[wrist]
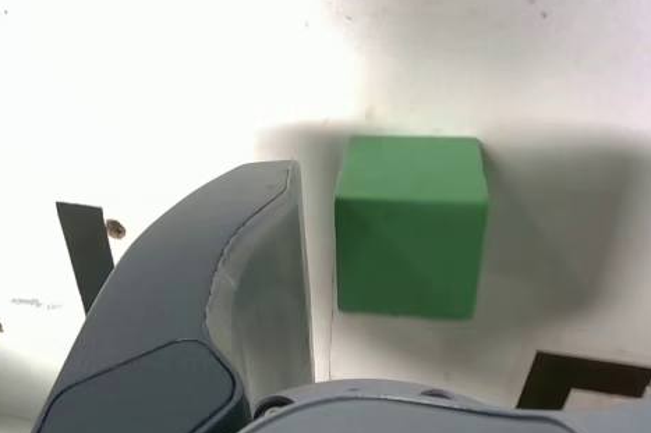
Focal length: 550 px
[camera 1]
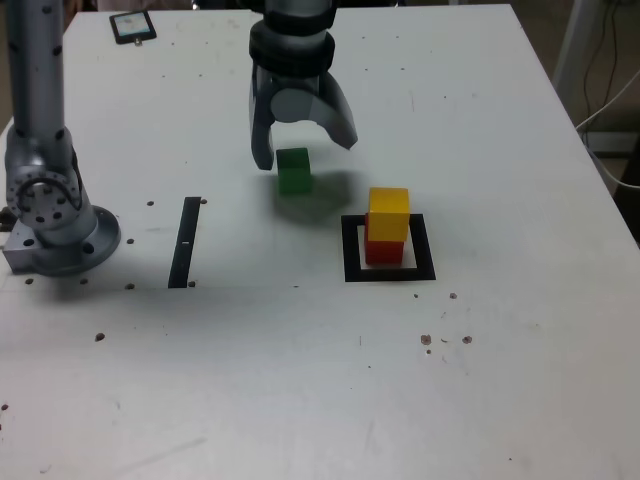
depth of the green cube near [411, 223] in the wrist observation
13.6 centimetres
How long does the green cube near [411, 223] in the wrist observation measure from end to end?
5.5 centimetres
